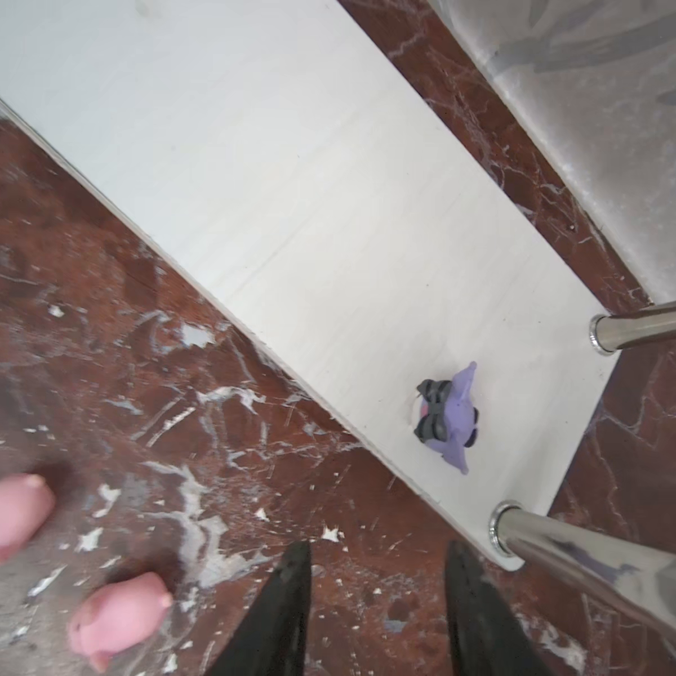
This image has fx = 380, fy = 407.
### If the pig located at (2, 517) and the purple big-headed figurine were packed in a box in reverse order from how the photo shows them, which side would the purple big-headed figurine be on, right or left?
Left.

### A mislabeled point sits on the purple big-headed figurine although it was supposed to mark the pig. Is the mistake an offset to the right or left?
Right.

